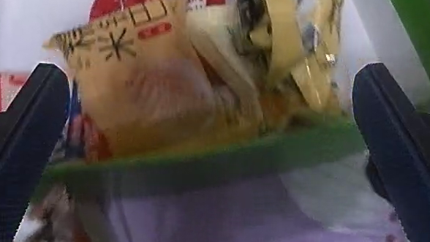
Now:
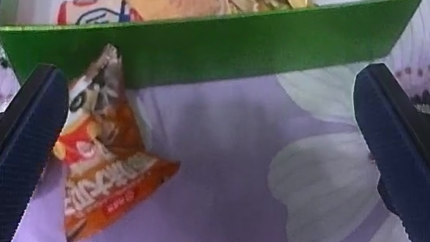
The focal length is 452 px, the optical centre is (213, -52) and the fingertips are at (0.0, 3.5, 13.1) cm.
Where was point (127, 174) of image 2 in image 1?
out of view
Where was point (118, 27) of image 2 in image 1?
[70, 167]
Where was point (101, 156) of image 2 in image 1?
out of view
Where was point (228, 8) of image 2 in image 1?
[221, 107]
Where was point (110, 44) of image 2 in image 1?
[58, 183]
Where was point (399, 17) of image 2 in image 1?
out of view
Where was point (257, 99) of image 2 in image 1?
[255, 207]
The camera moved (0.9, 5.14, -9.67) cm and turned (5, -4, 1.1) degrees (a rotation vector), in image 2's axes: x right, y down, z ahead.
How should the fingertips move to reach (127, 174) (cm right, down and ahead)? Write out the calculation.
Same point in image 1: out of view, so can't triangulate
Depth ≈ 19.5 cm
Right of the camera ≈ -4.1 cm
Down from the camera ≈ 10.9 cm
Offset = (right, down, depth) − fingertips = (-4.1, 10.9, 19.5) − (0.0, 3.5, 13.1) = (-4.1, 7.4, 6.4) cm
Between the fingers? no
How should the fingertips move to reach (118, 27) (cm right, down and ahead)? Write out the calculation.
Same point in image 1: (70, 167)
Lens distortion: too large to triangulate
Depth ≈ 23.4 cm
Right of the camera = (x − centre x) × depth / focal length = (118 − 213) × 23.4 / 452 = -4.9 cm
Down from the camera = (y − centre y) × depth / focal length = (27 − (-52)) × 23.4 / 452 = 4.1 cm
Offset = (right, down, depth) − fingertips = (-4.9, 4.1, 23.4) − (0.0, 3.5, 13.1) = (-4.9, 0.6, 10.3) cm
Between the fingers? no
